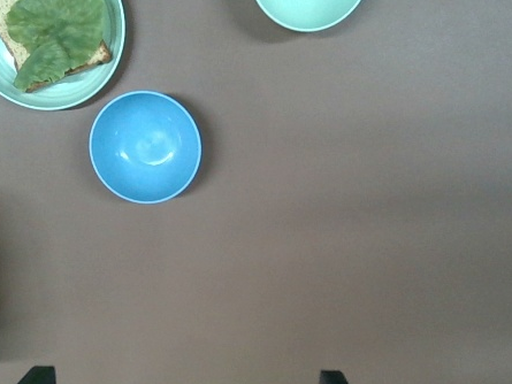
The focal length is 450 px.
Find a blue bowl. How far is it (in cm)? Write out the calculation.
Pixel: (145, 146)
Endpoints: (89, 147), (200, 147)
Size in the image = 200 - 89 = 111 px
Real size ≈ 13.6 cm
Distance = focal length · real size / size in the image = 450 · 13.6 / 111 = 55.1 cm
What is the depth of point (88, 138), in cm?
58.9
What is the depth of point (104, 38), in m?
0.535
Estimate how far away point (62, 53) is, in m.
0.517
